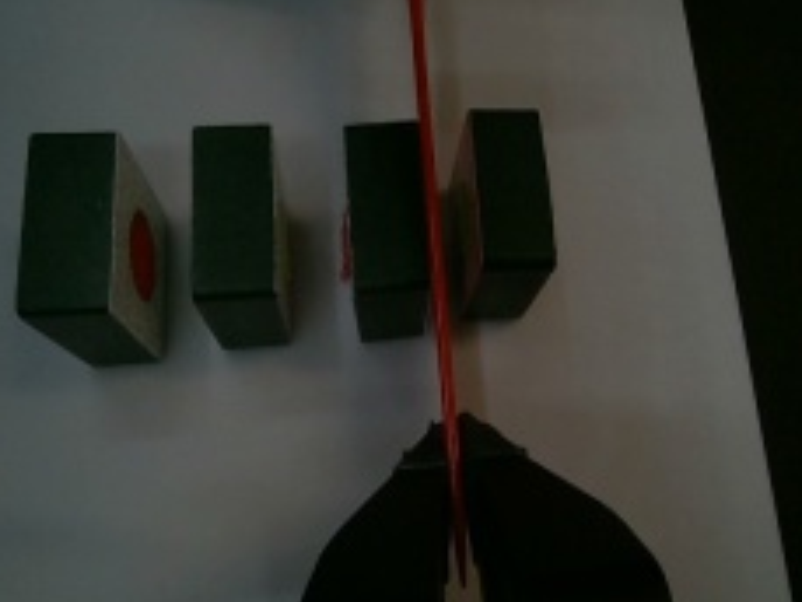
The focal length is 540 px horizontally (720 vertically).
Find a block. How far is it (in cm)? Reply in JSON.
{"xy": [92, 232], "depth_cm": 11.5}
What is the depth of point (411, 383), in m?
0.154
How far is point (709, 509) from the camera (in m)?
0.154
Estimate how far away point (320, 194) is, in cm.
16.5
